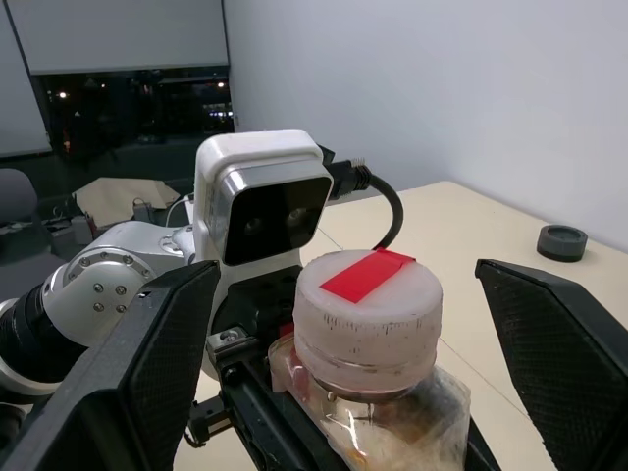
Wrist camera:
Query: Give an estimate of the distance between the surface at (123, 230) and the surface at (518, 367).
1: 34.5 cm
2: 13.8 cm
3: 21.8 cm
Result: 3
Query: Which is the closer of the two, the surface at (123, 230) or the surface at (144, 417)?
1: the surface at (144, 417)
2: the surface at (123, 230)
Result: 1
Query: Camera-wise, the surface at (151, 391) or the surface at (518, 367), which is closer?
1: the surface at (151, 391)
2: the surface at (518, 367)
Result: 1
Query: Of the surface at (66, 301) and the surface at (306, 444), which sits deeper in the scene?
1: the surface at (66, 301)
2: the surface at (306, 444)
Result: 1
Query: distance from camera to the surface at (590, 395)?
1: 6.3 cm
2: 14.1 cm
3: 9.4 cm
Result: 1
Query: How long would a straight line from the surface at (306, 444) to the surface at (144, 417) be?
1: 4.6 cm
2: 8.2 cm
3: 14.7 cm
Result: 1
